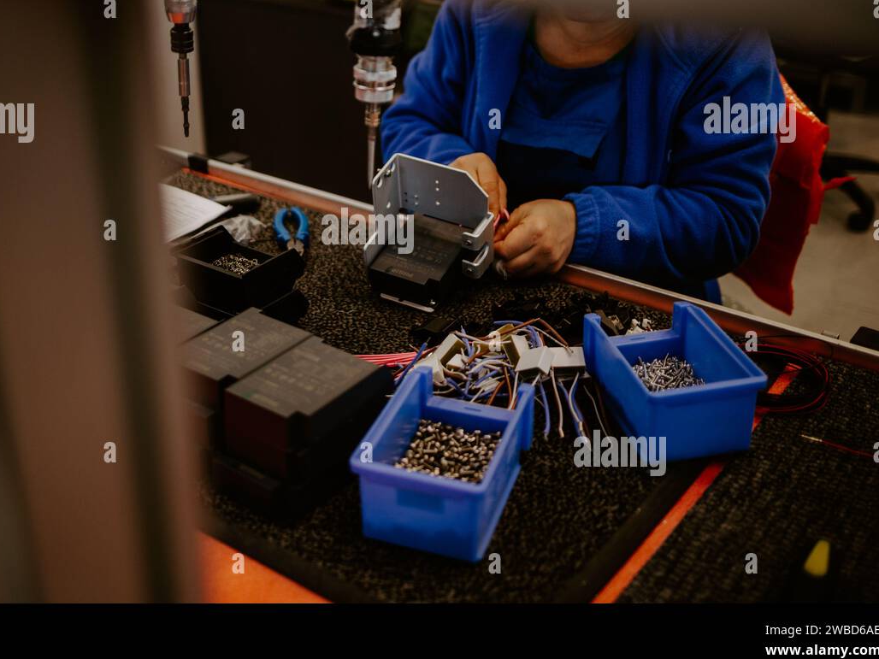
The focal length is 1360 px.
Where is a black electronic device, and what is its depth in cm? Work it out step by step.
Position in the image: (303, 408)
Edge pixels: (226, 444), (388, 373)
Size in the image = sqrt((388 - 226)^2 + (444 - 373)^2) = 177 px
Physical size ≈ 14.4 cm
Distance = focal length * physical size / size in the image = 1360 * 14.4 / 177 = 110.6 cm
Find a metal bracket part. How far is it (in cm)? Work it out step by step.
Position in the image: (434, 202)
Edge pixels: (374, 177), (491, 232)
Size in the image = sqrt((491 - 374)^2 + (232 - 177)^2) = 129 px
Physical size ≈ 13.5 cm
Distance = focal length * physical size / size in the image = 1360 * 13.5 / 129 = 142.3 cm
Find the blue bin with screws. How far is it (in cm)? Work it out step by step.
Position in the image: (440, 495)
Edge pixels: (378, 539), (520, 386)
Size in the image = sqrt((520 - 378)^2 + (539 - 386)^2) = 209 px
Physical size ≈ 16.6 cm
Distance = focal length * physical size / size in the image = 1360 * 16.6 / 209 = 108.0 cm
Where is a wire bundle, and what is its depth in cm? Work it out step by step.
Position in the image: (498, 372)
Edge pixels: (362, 354), (600, 398)
Size in the image = sqrt((600 - 362)^2 + (398 - 354)^2) = 242 px
Physical size ≈ 22.2 cm
Distance = focal length * physical size / size in the image = 1360 * 22.2 / 242 = 124.8 cm
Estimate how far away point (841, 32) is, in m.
0.516
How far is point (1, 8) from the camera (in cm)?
60.4
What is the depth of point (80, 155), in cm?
63.3
